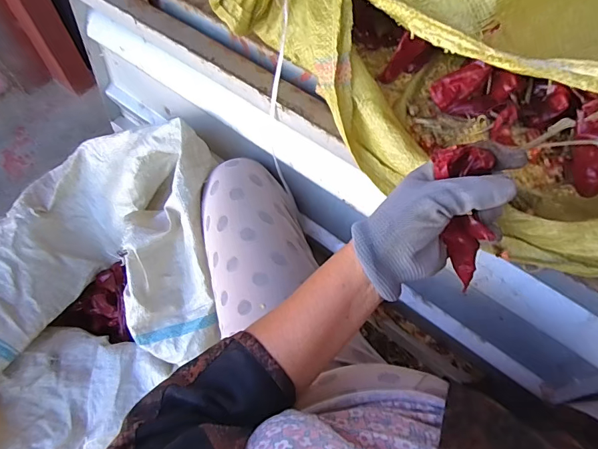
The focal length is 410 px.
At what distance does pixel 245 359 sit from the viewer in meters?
0.328

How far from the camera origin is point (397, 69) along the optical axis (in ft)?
1.584

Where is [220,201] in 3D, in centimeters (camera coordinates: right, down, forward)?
(-10.9, -3.1, 55.7)

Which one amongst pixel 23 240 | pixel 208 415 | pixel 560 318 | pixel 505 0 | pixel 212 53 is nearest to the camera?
pixel 208 415

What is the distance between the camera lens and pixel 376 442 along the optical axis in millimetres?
299

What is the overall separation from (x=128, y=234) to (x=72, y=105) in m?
1.065

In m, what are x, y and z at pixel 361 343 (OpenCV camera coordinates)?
(0.078, 0.153, 0.528)

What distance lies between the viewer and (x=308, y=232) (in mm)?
662

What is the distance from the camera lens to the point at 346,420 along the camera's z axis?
1.075 feet

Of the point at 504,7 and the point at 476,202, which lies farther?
the point at 504,7

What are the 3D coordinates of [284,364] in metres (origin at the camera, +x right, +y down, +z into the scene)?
(-0.012, 0.113, 0.325)

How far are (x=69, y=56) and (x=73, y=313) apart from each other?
3.004 feet

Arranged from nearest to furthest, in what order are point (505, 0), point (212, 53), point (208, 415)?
point (208, 415)
point (505, 0)
point (212, 53)

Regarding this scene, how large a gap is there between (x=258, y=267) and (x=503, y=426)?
29.5 centimetres

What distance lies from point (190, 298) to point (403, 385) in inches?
14.11

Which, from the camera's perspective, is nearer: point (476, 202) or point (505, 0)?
point (476, 202)

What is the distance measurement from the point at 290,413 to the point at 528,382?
1.301 ft

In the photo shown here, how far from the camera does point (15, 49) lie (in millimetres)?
1435

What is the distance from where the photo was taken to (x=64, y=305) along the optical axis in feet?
2.623

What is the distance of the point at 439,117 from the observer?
47.1 cm

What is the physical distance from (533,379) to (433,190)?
0.389 metres

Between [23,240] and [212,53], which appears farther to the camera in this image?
[23,240]

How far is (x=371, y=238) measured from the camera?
1.032 feet
